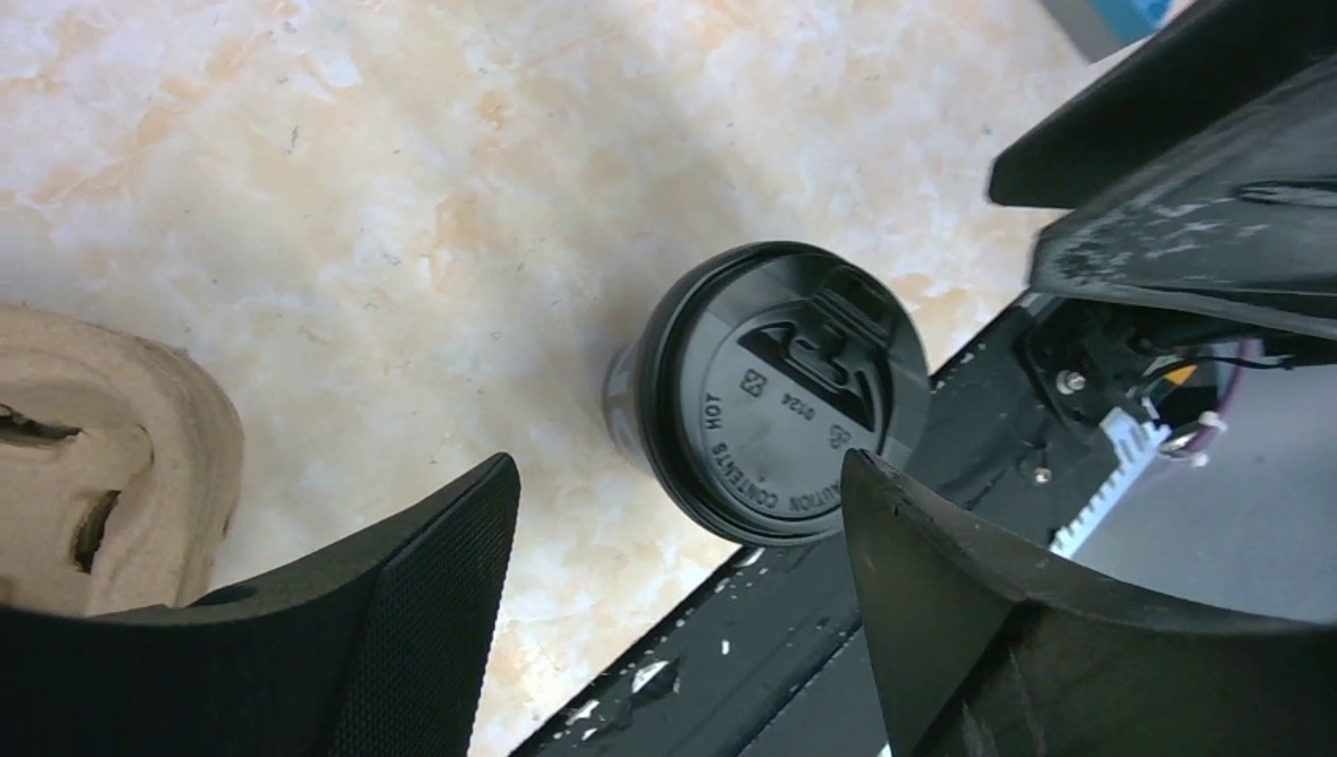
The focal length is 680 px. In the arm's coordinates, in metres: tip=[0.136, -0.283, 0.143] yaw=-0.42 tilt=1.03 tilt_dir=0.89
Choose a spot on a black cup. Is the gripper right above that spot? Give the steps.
Black cup: pixel (768, 379)
Spot straight below the gripper: (549, 459)
Error right in the image ~ 0.037 m
Error up in the image ~ 0.023 m
Image right, in the arm's axes = (cos(yaw), sin(yaw)) = (cos(-0.42), sin(-0.42)) = (0.913, -0.408)
Image up, in the arm's axes = (-sin(yaw), cos(yaw)) = (0.408, 0.913)
Move = error right * image right + error up * image up = 0.037 * (0.913, -0.408) + 0.023 * (0.408, 0.913) = (0.043, 0.006) m
Target = tip + move = (0.136, -0.283) + (0.043, 0.006) = (0.179, -0.277) m
Length of the move = sqrt(0.043**2 + 0.006**2) = 0.043 m
Lined up (within 0.02 m)? 0.043 >= 0.02, so no
